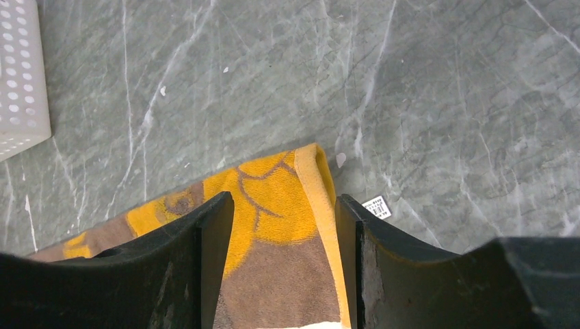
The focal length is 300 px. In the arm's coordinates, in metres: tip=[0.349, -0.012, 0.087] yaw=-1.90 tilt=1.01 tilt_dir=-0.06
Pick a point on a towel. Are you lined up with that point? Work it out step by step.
Towel: pixel (282, 291)
Spot straight below the gripper: (322, 197)
Offset right in the image ~ -0.040 m
Offset up in the image ~ -0.075 m
Image right, in the arm's axes = (cos(yaw), sin(yaw)) = (cos(-1.90), sin(-1.90)) = (-0.323, -0.946)
Image up, in the arm's axes = (-sin(yaw), cos(yaw)) = (0.946, -0.323)
Move = offset right * image right + offset up * image up = -0.040 * (-0.323, -0.946) + (-0.075) * (0.946, -0.323) = (-0.058, 0.062) m
Goal = tip + move = (0.349, -0.012) + (-0.058, 0.062) = (0.291, 0.050) m
Length of the move = sqrt((-0.058)**2 + 0.062**2) = 0.085 m
Lined up (within 0.02 m)? 0.085 >= 0.02, so no
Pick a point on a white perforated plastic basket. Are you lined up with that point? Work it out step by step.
White perforated plastic basket: pixel (24, 119)
Spot straight below the gripper: (322, 197)
Offset right in the image ~ -0.354 m
Offset up in the image ~ 0.084 m
Image right, in the arm's axes = (cos(yaw), sin(yaw)) = (cos(-1.90), sin(-1.90)) = (-0.323, -0.946)
Image up, in the arm's axes = (-sin(yaw), cos(yaw)) = (0.946, -0.323)
Move = offset right * image right + offset up * image up = -0.354 * (-0.323, -0.946) + 0.084 * (0.946, -0.323) = (0.194, 0.308) m
Goal = tip + move = (0.349, -0.012) + (0.194, 0.308) = (0.543, 0.296) m
Length of the move = sqrt(0.194**2 + 0.308**2) = 0.364 m
Lined up (within 0.02 m)? 0.364 >= 0.02, so no
